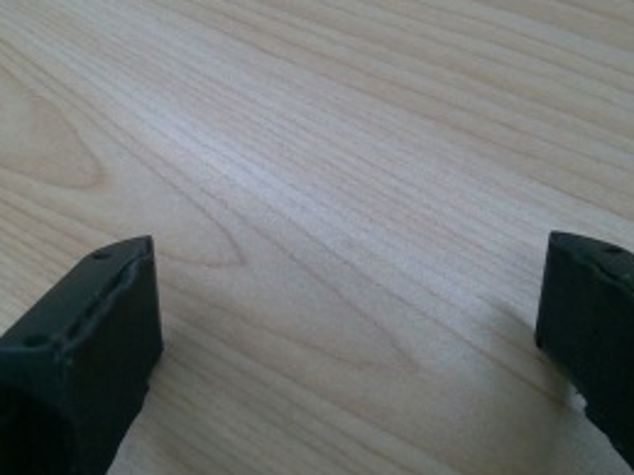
camera-to-point (410, 255) distance: 0.114m.
point (596, 77) depth (from camera): 0.141m.
closer one (point (317, 280), point (610, 385)): Point (610, 385).
lens-to-point (410, 15) distance: 0.151m.
point (317, 241) camera range: 0.115m.
measured depth of point (312, 150): 0.127m.
